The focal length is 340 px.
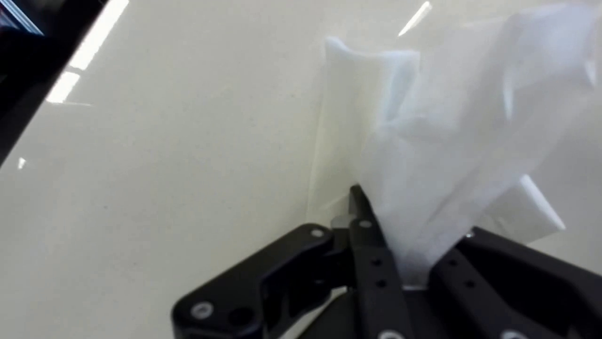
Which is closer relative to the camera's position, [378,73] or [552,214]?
[378,73]

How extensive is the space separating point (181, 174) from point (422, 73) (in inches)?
4.90

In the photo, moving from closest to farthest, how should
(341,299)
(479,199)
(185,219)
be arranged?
(341,299)
(479,199)
(185,219)

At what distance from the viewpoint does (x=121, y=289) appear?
18.3 centimetres

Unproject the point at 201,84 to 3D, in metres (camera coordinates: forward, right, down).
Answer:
(0.164, -0.049, -0.041)

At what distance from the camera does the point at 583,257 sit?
0.611ft

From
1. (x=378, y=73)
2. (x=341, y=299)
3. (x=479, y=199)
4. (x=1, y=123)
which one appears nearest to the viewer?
(x=341, y=299)

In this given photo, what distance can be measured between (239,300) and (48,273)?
0.150 m

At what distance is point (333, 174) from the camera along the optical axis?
17.4cm

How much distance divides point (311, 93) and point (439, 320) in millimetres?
114

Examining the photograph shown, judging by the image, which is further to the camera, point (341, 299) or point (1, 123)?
point (1, 123)

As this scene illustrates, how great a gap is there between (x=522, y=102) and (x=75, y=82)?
7.52 inches

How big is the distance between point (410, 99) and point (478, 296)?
93 mm

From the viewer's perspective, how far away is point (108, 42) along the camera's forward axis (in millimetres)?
160

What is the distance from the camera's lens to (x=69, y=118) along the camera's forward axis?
166 mm

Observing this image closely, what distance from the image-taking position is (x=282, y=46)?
6.38 inches

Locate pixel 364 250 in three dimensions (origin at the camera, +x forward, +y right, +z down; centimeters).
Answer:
(10.3, 1.8, 2.4)

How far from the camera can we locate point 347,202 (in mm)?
176

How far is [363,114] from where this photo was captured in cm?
16.0

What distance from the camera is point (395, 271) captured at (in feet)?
0.308

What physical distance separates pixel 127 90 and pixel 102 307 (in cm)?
11.6

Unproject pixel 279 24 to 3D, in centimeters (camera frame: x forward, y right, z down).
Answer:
(16.0, -1.1, -6.8)

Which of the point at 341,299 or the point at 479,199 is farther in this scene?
the point at 479,199
